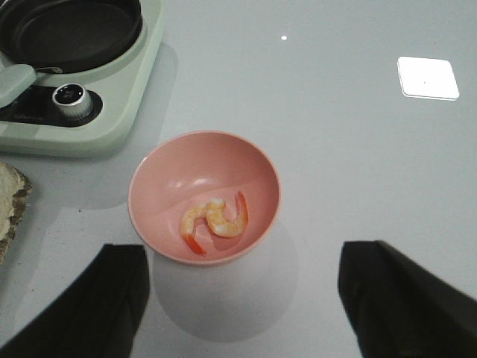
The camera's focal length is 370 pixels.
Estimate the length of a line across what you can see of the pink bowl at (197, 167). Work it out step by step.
Real size ≈ 13.2 cm
Edge pixels: (128, 197), (279, 197)
Apparent size = 279 - 128 = 151 px
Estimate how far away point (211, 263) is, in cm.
28.5
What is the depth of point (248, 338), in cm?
31.4
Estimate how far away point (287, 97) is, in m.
0.468
